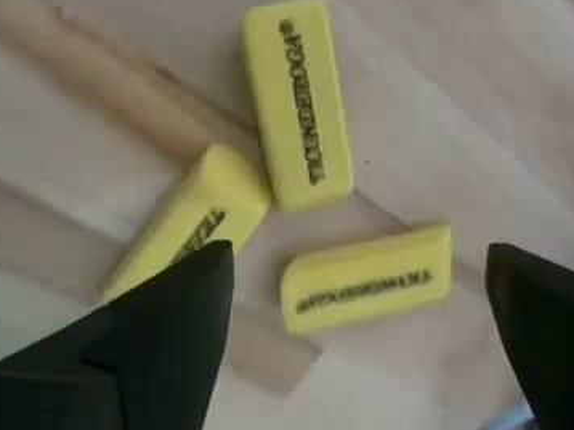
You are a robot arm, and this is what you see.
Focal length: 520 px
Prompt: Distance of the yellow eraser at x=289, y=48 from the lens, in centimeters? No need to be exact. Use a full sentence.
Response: The yellow eraser at x=289, y=48 sits 13 centimeters from the camera.

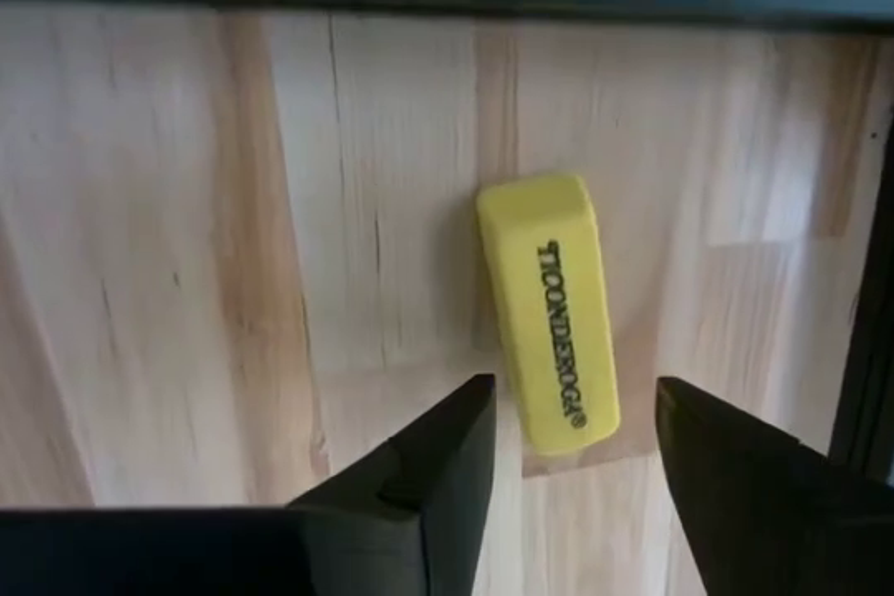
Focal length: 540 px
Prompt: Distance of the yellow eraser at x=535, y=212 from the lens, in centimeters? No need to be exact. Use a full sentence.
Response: The yellow eraser at x=535, y=212 sits 10 centimeters from the camera.

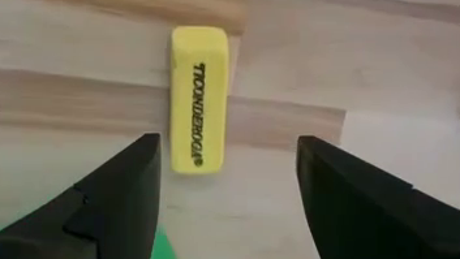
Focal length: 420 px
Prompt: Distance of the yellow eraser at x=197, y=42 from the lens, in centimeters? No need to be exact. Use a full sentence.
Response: The yellow eraser at x=197, y=42 sits 16 centimeters from the camera.

